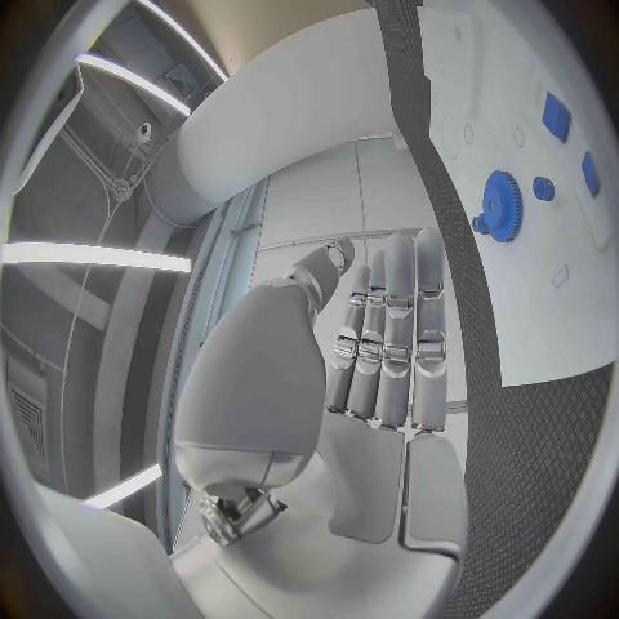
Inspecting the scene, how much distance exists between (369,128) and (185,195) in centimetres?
167.1

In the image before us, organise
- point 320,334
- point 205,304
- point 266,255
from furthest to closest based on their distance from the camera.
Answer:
point 205,304 → point 266,255 → point 320,334

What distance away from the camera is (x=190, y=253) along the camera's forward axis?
1.583 meters

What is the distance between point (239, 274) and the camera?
1833mm

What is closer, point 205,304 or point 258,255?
point 258,255

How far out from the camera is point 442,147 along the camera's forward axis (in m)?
0.204

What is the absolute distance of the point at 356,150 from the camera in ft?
4.351

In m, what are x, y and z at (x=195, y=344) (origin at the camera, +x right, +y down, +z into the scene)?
(-1.137, 0.262, 1.474)

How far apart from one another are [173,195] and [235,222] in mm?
921

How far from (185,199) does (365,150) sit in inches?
68.63

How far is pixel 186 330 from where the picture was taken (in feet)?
4.605

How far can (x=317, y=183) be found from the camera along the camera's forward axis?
133.5 centimetres

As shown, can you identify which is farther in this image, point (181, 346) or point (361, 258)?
point (181, 346)

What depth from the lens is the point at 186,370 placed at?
1.324 m

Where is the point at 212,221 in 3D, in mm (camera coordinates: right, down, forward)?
(-1126, -810, 1687)

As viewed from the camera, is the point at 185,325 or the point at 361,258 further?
the point at 185,325

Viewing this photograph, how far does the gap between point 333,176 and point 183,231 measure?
173.5 cm

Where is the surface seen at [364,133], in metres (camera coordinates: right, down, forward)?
(0.385, -1.061, 1.021)

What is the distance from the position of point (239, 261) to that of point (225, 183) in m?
0.738

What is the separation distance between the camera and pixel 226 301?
178.1cm

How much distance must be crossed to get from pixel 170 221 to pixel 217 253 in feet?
2.065

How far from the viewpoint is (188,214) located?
1492 millimetres

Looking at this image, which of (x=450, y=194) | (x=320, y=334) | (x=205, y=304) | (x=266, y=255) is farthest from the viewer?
(x=205, y=304)
